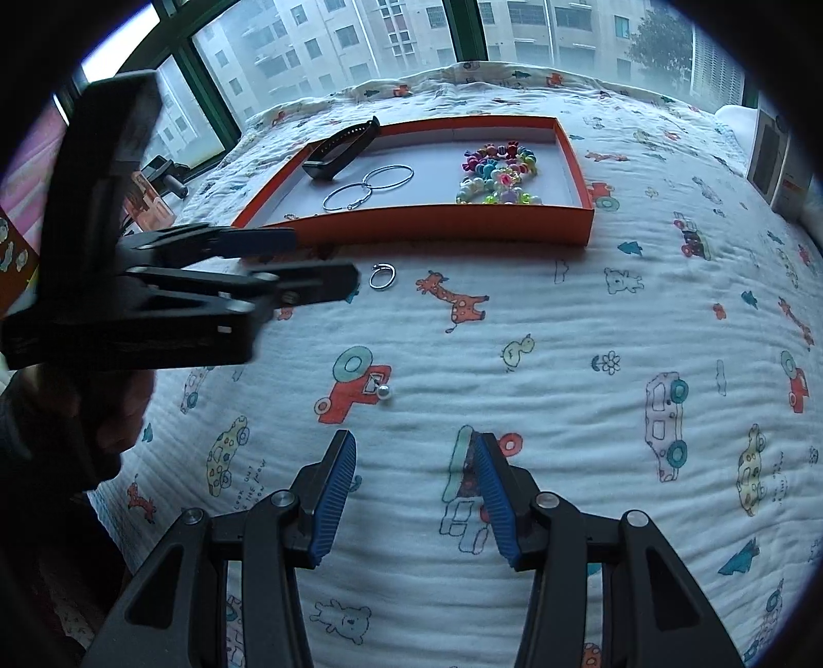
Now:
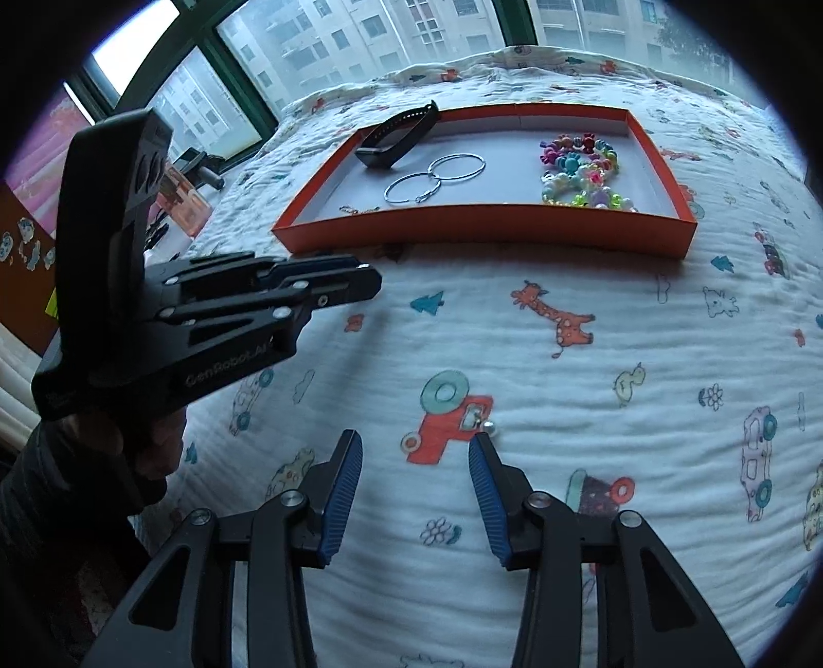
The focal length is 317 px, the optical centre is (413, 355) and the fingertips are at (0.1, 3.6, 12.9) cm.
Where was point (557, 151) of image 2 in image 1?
[479, 159]
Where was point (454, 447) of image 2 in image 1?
[357, 409]
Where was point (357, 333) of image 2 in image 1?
[287, 321]
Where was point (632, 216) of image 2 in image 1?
[533, 209]
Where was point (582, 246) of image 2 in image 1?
[487, 240]
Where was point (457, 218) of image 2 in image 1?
[379, 220]
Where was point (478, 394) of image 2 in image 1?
[379, 364]
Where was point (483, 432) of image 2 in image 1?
[376, 391]
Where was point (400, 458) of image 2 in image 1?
[313, 419]
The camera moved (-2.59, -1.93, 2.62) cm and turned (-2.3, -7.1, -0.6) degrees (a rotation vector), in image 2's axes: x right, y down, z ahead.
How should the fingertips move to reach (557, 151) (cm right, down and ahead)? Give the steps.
Same point in image 1: (479, 159)
Lens distortion: too large to triangulate
Depth by eye ≈ 20.0 cm
Right of the camera ≈ 11.8 cm
Down from the camera ≈ -16.8 cm
Offset = (right, down, depth) - fingertips = (11.8, -16.8, 20.0) - (0.1, 3.6, 12.9) = (11.7, -20.4, 7.1) cm
Would closing now pinch that exact spot? no
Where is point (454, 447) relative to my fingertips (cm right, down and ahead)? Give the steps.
Same point in image 1: (357, 409)
Lens distortion: small
With the camera's turn undone = (357, 409) rotated by (2.3, 7.1, 0.6) degrees = (397, 395)
Parallax in x = 397 - 454 = -57 px
Pixels from centre = 397 - 413 = -16 px
Depth = (focal length × move right - pixels from centre × move ahead) / parallax = (317 × (-2.59) - (-16) × 2.62) / (-57) = (-821.03 - (-41.92)) / (-57) = -779.11 / (-57) = 13.7 cm
Right of the camera ≈ 1.9 cm
Down from the camera ≈ 4.1 cm
Offset = (right, down, depth) - fingertips = (1.9, 4.1, 13.7) - (0.1, 3.6, 12.9) = (1.8, 0.5, 0.8) cm
Would closing now pinch that exact spot? maybe
